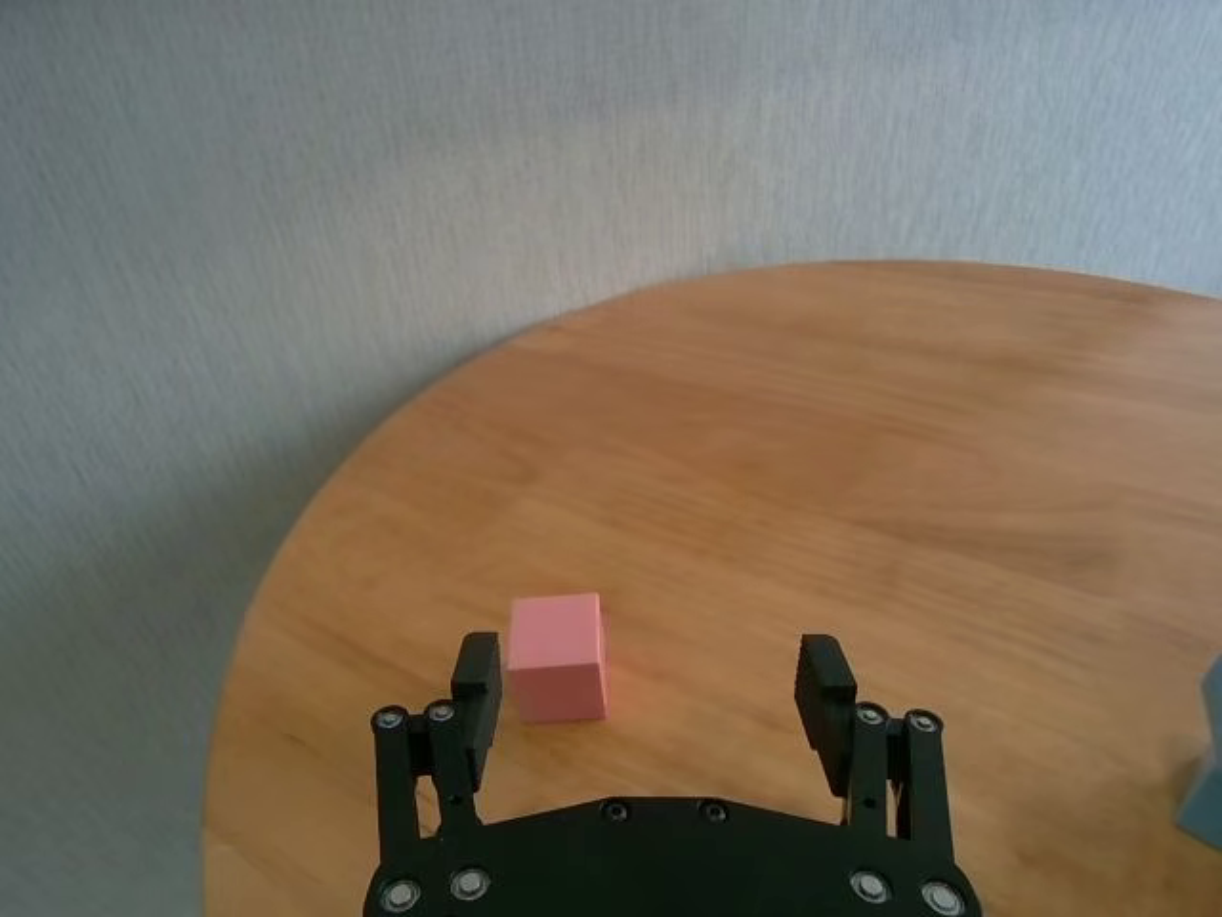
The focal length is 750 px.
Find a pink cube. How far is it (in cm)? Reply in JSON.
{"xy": [558, 663], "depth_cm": 23.8}
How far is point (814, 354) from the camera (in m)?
0.443
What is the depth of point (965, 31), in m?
0.574
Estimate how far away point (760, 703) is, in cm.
25.5
